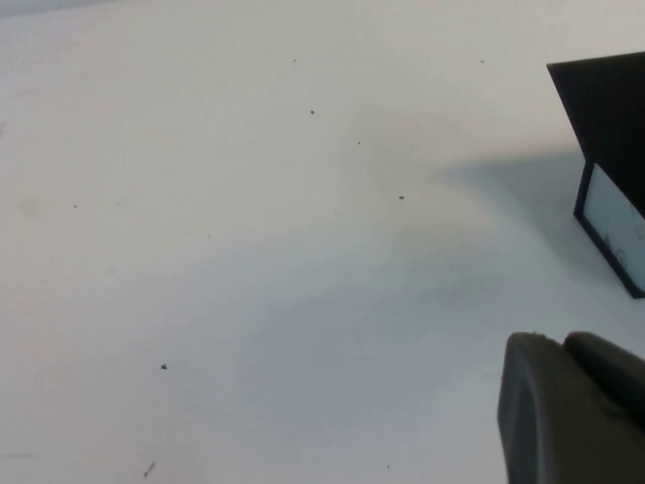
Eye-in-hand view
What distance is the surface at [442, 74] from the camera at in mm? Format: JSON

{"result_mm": 533}

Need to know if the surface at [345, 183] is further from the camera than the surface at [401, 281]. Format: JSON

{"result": true}

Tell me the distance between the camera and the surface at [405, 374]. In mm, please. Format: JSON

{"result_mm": 306}

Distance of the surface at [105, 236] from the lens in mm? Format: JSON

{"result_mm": 428}

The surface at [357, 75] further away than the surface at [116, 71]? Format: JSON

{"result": false}

